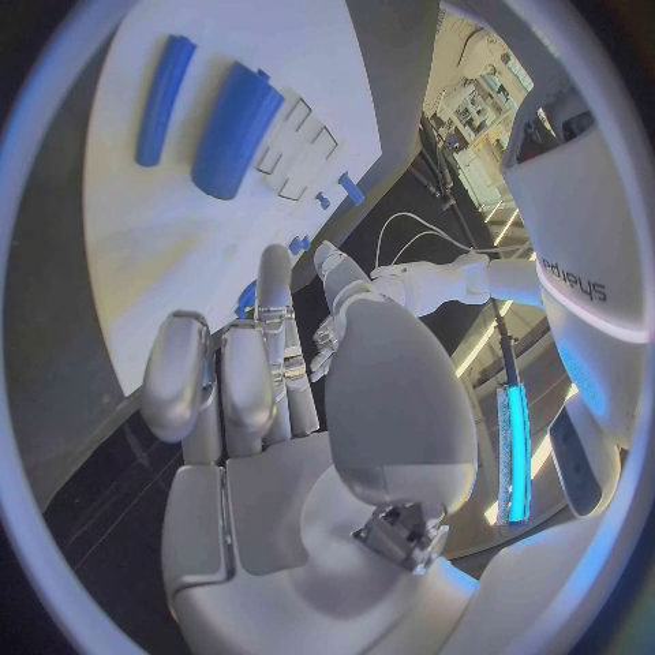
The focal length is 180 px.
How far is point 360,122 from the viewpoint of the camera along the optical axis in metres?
0.170

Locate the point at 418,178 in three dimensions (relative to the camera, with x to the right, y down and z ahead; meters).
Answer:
(0.390, -0.477, 0.587)

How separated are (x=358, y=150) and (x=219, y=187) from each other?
23.2 centimetres

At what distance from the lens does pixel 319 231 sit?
0.408 metres

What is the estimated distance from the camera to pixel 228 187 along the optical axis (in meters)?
0.090

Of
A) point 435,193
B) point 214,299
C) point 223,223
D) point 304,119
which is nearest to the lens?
point 304,119

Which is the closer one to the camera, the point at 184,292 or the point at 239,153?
the point at 239,153

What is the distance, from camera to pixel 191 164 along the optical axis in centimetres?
8.1

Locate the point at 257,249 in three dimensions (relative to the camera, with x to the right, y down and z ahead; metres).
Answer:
(-0.089, -0.087, 0.240)

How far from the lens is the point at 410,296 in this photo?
359mm

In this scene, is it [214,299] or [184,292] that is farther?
[214,299]

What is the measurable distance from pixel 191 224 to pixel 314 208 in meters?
0.195

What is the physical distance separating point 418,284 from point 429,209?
1.543 feet

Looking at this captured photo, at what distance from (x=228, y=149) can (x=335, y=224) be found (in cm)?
42.8

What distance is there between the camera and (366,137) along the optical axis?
208mm

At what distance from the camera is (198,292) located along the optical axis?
19.2 centimetres

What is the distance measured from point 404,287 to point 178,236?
379 millimetres

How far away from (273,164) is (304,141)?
0.031m

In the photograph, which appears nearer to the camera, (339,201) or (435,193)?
(339,201)

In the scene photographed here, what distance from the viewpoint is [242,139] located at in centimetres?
7.2

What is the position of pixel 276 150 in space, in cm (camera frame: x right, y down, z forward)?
(-3.5, -11.0, 11.7)

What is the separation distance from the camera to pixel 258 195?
0.522 ft

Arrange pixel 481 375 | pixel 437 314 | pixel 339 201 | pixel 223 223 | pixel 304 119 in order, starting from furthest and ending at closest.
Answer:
1. pixel 481 375
2. pixel 437 314
3. pixel 339 201
4. pixel 223 223
5. pixel 304 119
